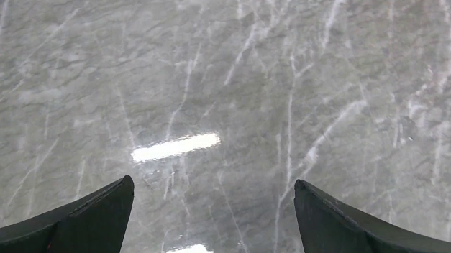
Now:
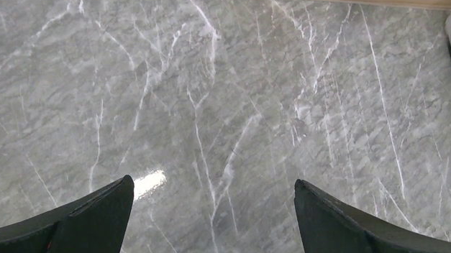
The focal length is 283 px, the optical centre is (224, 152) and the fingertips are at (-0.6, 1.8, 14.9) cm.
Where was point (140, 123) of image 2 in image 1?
[233, 79]
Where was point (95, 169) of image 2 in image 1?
[176, 115]
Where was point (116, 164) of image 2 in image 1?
[197, 116]
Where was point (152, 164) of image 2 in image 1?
[234, 125]
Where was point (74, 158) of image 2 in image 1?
[159, 98]
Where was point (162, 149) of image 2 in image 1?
[248, 112]
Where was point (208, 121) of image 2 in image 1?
[305, 95]
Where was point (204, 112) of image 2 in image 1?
[303, 84]
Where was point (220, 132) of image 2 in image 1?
[315, 110]
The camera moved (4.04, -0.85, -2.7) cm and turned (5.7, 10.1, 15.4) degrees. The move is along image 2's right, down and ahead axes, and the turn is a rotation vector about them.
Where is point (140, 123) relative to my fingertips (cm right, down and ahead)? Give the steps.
Same point in image 1: (233, 79)
Lens distortion: small
Without the rotation = (233, 79) rotated by (-5.7, -10.1, -15.4) degrees = (168, 114)
Disparity in x = 168 - 140 = 28 px
Pixels from centre = 168 - 224 = -56 px
Depth = (focal length * move right - pixels from centre * move ahead) / disparity = (283 * 4.04 - (-56) * (-2.7)) / 28 = (1143.32 - 151.2) / 28 = 992.12 / 28 = 35.4 cm
Right of the camera = (x - centre x) * depth / focal length = (140 - 224) * 35.4 / 283 = -10.5 cm
Down from the camera = (y - centre y) * depth / focal length = (123 - 152) * 35.4 / 283 = -3.6 cm
Offset = (right, down, depth) - fingertips = (-10.5, -3.6, 35.4) - (-0.6, 1.8, 14.9) = (-9.9, -5.4, 20.5) cm
Is that point where the fingertips would close? no
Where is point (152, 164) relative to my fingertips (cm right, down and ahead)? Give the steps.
Same point in image 1: (234, 125)
Lens distortion: small
Without the rotation = (234, 125) rotated by (-5.7, -10.1, -15.4) degrees = (181, 158)
Disparity in x = 181 - 152 = 29 px
Pixels from centre = 181 - 224 = -43 px
Depth = (focal length * move right - pixels from centre * move ahead) / disparity = (283 * 4.04 - (-43) * (-2.7)) / 29 = (1143.32 - 116.1) / 29 = 1027.22 / 29 = 35.4 cm
Right of the camera = (x - centre x) * depth / focal length = (152 - 224) * 35.4 / 283 = -9.0 cm
Down from the camera = (y - centre y) * depth / focal length = (164 - 152) * 35.4 / 283 = 1.5 cm
Offset = (right, down, depth) - fingertips = (-9.0, 1.5, 35.4) - (-0.6, 1.8, 14.9) = (-8.4, -0.3, 20.5) cm
Is that point where the fingertips would close? no
